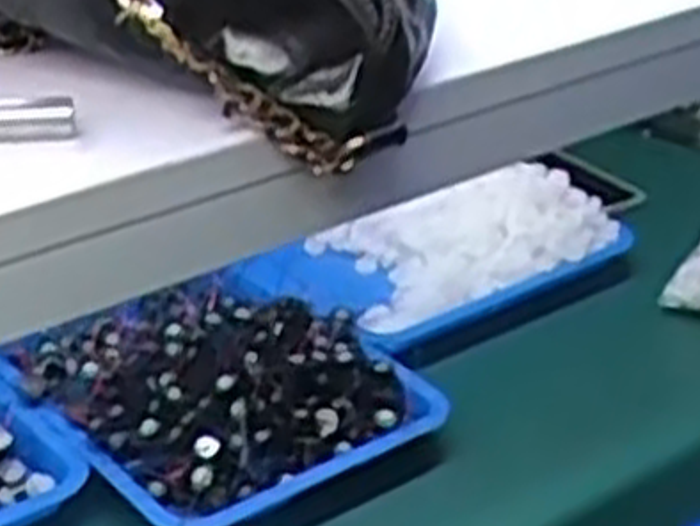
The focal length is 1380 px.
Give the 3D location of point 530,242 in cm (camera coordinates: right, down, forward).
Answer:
(14.8, -1.6, 113.7)

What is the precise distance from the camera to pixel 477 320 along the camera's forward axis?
109.2 cm

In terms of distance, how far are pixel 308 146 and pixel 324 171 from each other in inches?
0.49

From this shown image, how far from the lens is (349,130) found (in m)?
0.498

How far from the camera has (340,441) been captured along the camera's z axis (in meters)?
0.986

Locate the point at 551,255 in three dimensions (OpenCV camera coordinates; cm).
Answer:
(16.6, -0.6, 113.6)

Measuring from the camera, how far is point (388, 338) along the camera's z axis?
1068 mm

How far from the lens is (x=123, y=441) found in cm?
97.2

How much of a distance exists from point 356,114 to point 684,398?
0.636m

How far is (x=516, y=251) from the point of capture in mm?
1135

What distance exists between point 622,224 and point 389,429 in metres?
0.310

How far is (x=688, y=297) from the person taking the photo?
113.4cm

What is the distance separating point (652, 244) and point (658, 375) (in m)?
0.180

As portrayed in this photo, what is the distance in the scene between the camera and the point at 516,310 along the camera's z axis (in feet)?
3.678

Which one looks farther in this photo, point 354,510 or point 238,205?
point 354,510

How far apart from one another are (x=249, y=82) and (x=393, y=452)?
0.526 metres

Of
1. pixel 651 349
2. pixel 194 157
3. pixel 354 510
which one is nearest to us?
pixel 194 157

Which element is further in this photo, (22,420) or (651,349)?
(651,349)

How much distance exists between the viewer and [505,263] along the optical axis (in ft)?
3.727

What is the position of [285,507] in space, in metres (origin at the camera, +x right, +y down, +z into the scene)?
(-0.045, 0.168, 0.941)

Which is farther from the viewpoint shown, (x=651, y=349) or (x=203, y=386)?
(x=651, y=349)

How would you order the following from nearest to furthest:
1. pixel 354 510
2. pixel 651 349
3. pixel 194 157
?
pixel 194 157, pixel 354 510, pixel 651 349

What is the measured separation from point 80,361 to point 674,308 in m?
0.487
